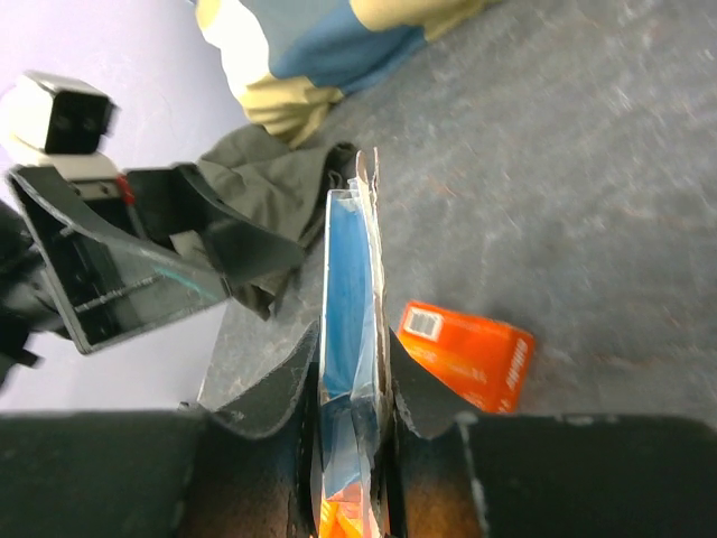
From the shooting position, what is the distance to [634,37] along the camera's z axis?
11.18 inches

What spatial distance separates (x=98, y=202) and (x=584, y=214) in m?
0.299

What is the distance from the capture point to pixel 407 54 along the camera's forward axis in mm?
516

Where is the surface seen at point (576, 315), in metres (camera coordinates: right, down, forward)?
(0.129, 0.027, 0.255)

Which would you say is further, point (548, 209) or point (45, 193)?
point (548, 209)

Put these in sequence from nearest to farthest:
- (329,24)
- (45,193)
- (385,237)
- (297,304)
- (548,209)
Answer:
(45,193) < (548,209) < (385,237) < (329,24) < (297,304)

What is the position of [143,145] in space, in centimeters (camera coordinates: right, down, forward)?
(-37.1, -21.8, 75.9)

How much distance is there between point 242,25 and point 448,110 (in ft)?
1.125

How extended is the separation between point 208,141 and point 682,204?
2.524ft

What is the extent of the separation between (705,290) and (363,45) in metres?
0.425

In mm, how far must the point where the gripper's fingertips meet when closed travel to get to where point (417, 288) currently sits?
233

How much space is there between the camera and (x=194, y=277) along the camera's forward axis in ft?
0.700

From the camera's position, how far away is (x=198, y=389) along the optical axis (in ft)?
2.637

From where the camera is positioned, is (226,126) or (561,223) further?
(226,126)

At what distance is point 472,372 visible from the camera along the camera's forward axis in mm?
271

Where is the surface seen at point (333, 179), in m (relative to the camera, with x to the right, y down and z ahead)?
(-0.029, -0.111, 0.542)

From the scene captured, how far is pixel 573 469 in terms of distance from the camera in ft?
0.101

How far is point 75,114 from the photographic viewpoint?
261mm

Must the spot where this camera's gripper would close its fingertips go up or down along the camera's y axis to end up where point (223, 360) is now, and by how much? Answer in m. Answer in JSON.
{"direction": "down", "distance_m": 0.121}

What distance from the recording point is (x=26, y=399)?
2.170 ft

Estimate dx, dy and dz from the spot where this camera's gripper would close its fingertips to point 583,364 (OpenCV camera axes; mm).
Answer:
(129, 32, 94)

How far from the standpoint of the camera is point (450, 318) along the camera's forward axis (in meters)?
0.300

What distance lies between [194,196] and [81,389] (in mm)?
566

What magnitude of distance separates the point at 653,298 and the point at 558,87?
179mm

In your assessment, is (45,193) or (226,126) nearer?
(45,193)

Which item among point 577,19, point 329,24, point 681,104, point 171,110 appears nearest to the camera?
point 681,104

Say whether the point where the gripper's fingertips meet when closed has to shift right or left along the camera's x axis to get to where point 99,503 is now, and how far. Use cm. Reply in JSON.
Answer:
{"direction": "left", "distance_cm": 1.6}
